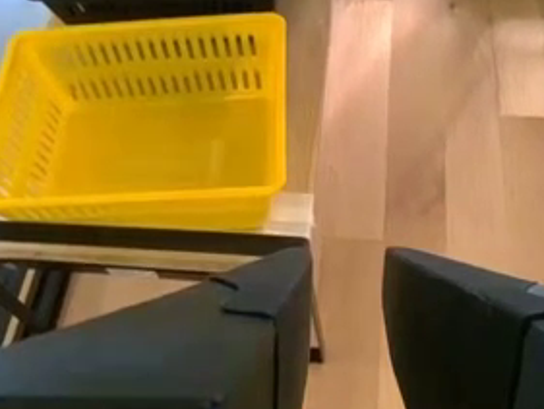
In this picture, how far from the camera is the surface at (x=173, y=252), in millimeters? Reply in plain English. From the viewpoint of this photo, the surface at (x=173, y=252) is 309 mm away.
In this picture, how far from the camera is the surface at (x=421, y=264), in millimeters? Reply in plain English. From the viewpoint of this photo, the surface at (x=421, y=264) is 94 mm away.
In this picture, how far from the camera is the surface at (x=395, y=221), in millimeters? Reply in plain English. From the viewpoint of this photo, the surface at (x=395, y=221) is 500 mm away.
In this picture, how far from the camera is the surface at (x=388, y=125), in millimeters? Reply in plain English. From the viewpoint of this photo, the surface at (x=388, y=125) is 546 mm away.
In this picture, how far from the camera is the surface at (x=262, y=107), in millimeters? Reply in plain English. From the viewpoint of this photo, the surface at (x=262, y=107) is 379 mm away.
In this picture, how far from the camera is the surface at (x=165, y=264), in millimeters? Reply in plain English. From the viewpoint of this photo, the surface at (x=165, y=264) is 320 mm away.
